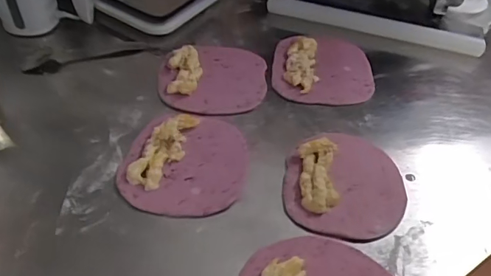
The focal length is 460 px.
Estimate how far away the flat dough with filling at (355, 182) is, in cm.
50.2
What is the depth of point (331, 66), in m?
0.629
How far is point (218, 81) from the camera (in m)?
0.593
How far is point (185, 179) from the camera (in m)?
0.500
